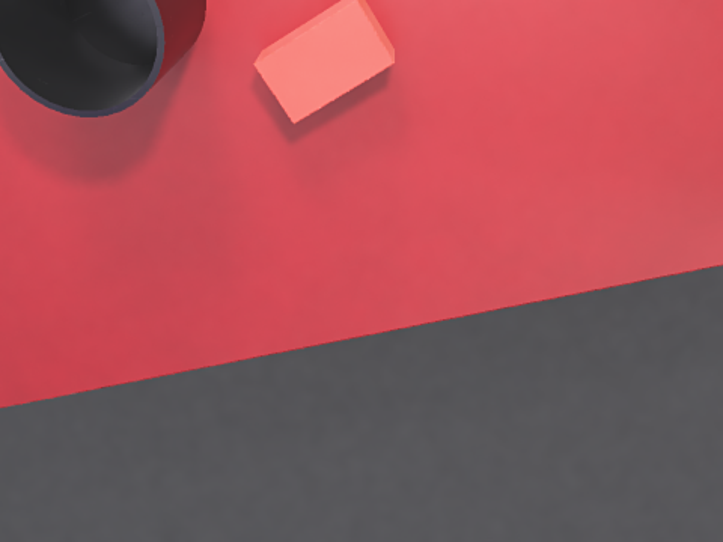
Distance from the point at 637,70 to the block seen at 326,57?
About 17.1 centimeters

Please tell me the depth of the block seen at 326,57 as seen from the camera.
About 40.7 centimeters

Find the distance between the point at 589,422 and the camera.
About 132.0 centimeters

depth of the point at 333,390 relative to the point at 166,321, how much more
About 78.5 centimeters

Can you tell how far the point at 637,70 is from the camera?
About 43.7 centimeters

The point at 457,438 or the point at 86,220: which one is farther away from the camera?
The point at 457,438

